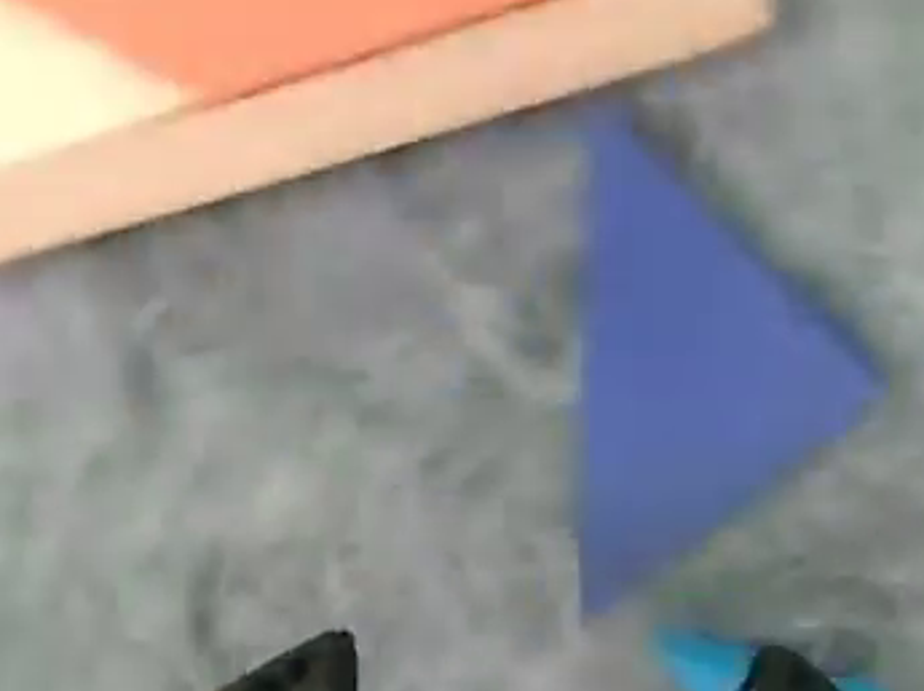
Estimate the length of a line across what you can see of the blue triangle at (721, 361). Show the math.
Real size ≈ 3.4 cm
Edges: (585, 358), (872, 365)
Apparent size = √((872 - 585)² + (365 - 358)²) = 287 px
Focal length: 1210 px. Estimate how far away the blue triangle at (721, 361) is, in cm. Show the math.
Distance from the camera = focal length · real size / apparent size = 1210 · 3.4 / 287 = 14.3 cm
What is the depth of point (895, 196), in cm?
13.9
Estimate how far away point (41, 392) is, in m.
0.169
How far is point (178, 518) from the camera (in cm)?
17.7
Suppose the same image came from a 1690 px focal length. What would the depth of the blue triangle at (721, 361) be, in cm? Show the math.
Distance from the camera = focal length · real size / apparent size = 1690 · 3.4 / 287 = 20.0 cm
